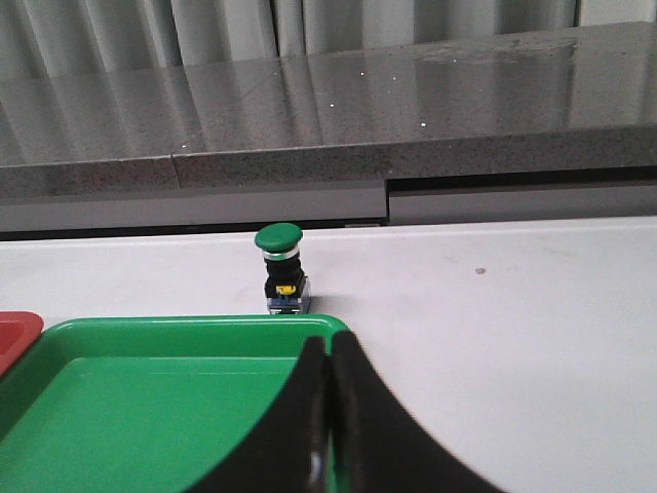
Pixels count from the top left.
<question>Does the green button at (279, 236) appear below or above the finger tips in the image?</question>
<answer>In the image, the green button at (279, 236) is above the finger tips.</answer>
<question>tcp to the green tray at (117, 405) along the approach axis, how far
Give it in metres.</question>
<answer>0.197 metres along the approach axis.</answer>
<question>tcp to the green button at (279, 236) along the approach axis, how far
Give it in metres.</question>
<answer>0.274 metres along the approach axis.</answer>
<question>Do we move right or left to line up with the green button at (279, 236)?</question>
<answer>Left, that's it.</answer>
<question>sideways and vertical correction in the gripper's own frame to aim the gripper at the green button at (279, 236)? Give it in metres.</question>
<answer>Shift 0.041 metres left and 0.070 metres down.</answer>
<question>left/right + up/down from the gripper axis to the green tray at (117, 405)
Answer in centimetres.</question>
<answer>Move 15.2 centimetres left and 16.9 centimetres down.</answer>
